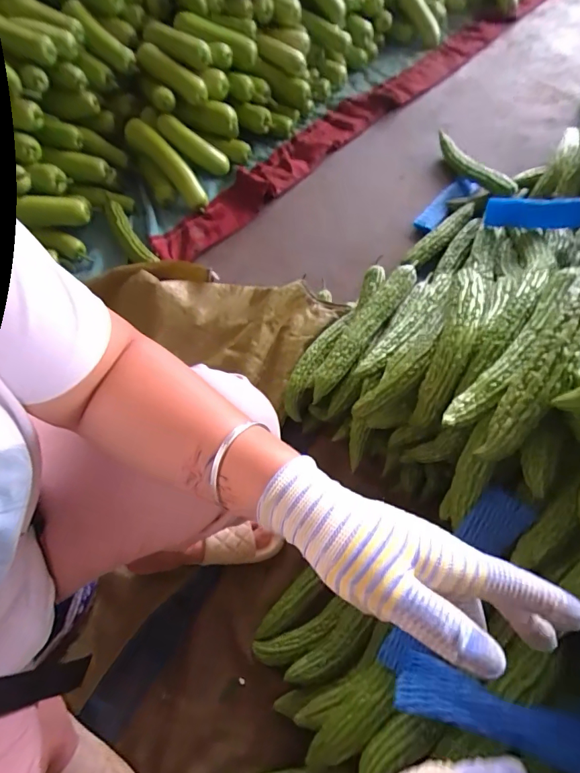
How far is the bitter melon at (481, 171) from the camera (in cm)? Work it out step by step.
Edges: (438, 137), (517, 191)
True size ≈ 24.4 cm
Size in pixels = sqrt((517 - 438)^2 + (191 - 137)^2) = 96 px
Focal length ≈ 440 px
Depth = focal length * true size / size in pixels = 440 * 24.4 / 96 = 111.8 cm
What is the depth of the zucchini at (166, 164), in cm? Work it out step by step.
Edges: (127, 122), (207, 204)
True size ≈ 29.1 cm
Size in pixels = sqrt((207 - 127)^2 + (204 - 122)^2) = 115 px
Depth = focal length * true size / size in pixels = 440 * 29.1 / 115 = 111.3 cm
